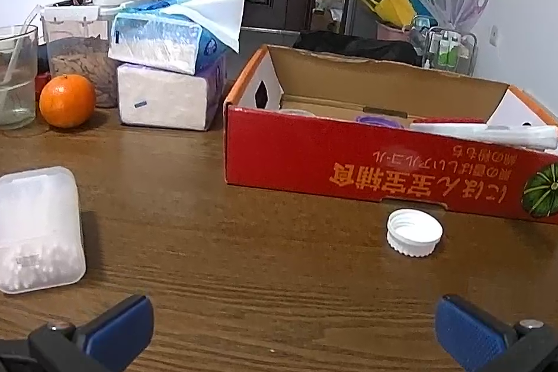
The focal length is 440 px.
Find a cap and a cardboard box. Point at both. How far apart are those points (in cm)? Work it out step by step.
Cap: at (414, 232), depth ≈ 31.1 cm
Cardboard box: at (329, 154), depth ≈ 34.7 cm
Offset in the image plane ≈ 8.3 cm
Depth offset = 34.7 - 31.1 = 3.6 cm
Total distance = √(offset in the image plane² + depth offset²) = √(8.3² + 3.6²) = 9.0 cm
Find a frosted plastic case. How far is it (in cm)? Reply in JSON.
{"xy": [32, 232], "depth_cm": 23.3}
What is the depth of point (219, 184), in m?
0.368
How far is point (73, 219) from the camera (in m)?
0.253
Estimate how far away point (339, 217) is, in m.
0.346
